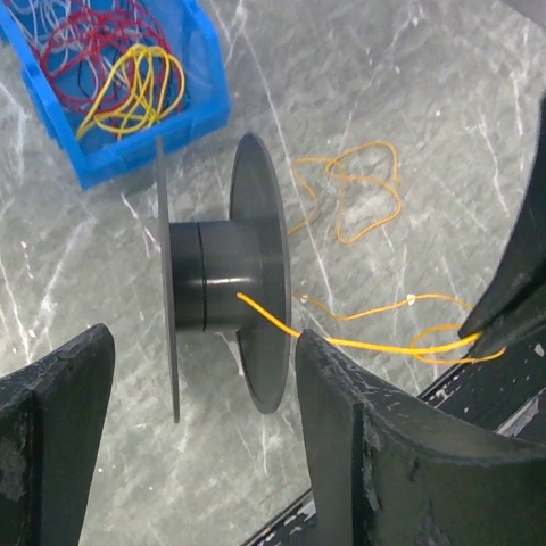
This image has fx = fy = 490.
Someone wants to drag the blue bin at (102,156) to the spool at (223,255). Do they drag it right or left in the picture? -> right
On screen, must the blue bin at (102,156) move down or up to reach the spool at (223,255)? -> down
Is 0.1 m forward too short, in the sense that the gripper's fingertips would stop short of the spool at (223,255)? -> yes
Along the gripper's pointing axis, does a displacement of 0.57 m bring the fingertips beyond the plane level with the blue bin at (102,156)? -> yes
